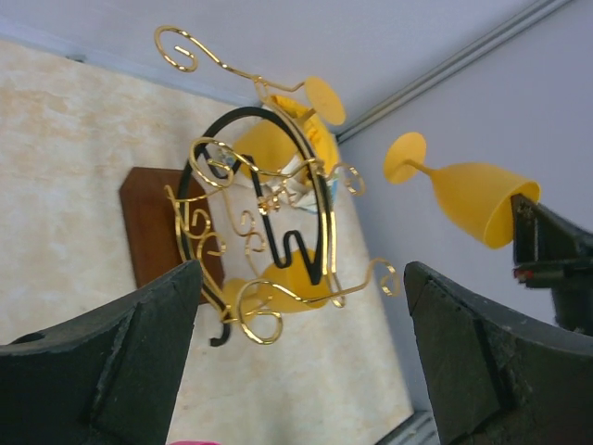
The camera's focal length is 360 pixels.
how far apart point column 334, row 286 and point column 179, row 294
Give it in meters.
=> 0.259
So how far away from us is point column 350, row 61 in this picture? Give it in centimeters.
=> 73.7
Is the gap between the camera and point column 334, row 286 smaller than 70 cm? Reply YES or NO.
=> YES
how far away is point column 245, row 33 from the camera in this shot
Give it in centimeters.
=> 60.5
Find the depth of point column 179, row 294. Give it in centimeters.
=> 12.4
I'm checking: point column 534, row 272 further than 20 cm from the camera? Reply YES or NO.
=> YES
